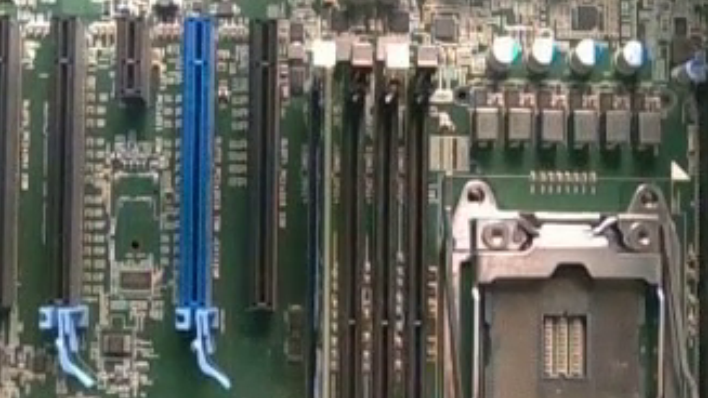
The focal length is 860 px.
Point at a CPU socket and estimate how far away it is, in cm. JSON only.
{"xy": [557, 295], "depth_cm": 27.1}
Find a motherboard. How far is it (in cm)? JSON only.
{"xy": [351, 256], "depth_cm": 27.1}
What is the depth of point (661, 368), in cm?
26.9
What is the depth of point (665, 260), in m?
0.270
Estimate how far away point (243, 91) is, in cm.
27.3
